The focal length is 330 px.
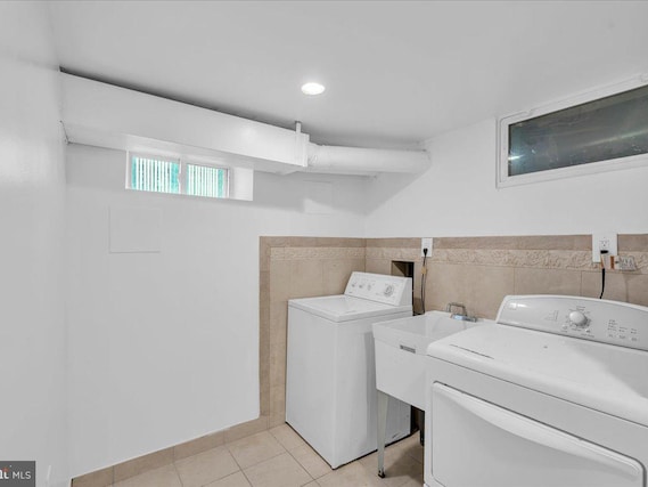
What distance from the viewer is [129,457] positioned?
6.27 feet

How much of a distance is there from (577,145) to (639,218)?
46 cm

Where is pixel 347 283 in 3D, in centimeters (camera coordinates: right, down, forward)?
(20, 34, 283)

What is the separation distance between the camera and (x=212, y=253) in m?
2.19

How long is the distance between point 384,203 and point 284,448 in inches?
77.4

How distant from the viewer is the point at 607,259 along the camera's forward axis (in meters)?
1.57

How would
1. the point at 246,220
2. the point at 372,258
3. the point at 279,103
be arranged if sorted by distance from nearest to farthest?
the point at 279,103 < the point at 246,220 < the point at 372,258

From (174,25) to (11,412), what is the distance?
4.12ft

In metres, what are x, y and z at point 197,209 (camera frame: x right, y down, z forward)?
(-0.82, -0.22, 2.13)

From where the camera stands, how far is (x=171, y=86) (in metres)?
1.62

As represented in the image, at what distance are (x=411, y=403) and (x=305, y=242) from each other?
1370 millimetres

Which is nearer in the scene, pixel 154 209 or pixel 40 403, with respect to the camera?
pixel 40 403

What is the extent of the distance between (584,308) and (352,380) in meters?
1.28

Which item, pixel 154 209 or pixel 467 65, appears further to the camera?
pixel 154 209

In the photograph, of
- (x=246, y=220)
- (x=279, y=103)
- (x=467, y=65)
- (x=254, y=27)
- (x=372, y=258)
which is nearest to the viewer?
(x=254, y=27)

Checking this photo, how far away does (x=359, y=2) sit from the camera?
1.08 m

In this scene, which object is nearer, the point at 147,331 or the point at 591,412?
the point at 591,412

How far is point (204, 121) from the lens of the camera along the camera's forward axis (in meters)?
1.74

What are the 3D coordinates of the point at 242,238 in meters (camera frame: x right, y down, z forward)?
(-0.58, -0.03, 2.32)

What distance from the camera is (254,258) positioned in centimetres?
238

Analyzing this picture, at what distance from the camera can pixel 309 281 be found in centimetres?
263

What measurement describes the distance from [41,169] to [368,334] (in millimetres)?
1809

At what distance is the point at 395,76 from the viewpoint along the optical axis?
155 cm
